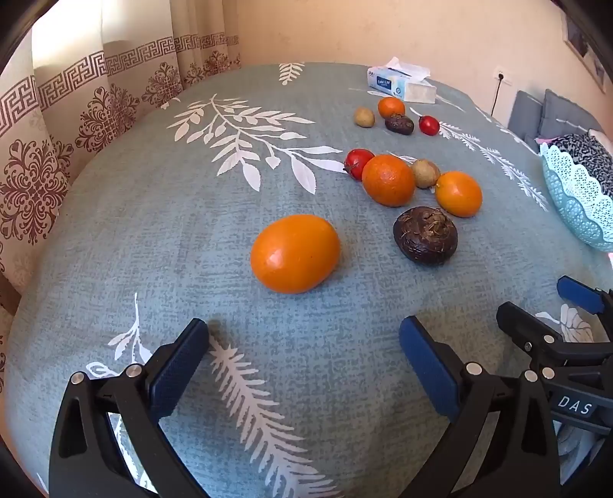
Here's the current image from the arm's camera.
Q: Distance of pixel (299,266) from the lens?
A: 4.1 in
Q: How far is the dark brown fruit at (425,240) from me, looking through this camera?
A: 4.7 in
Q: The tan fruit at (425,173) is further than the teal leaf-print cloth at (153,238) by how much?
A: 1.0 in
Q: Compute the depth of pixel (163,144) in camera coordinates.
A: 9.3 in
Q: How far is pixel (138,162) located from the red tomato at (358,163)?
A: 9.5 in
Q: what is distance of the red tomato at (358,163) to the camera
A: 6.9 in
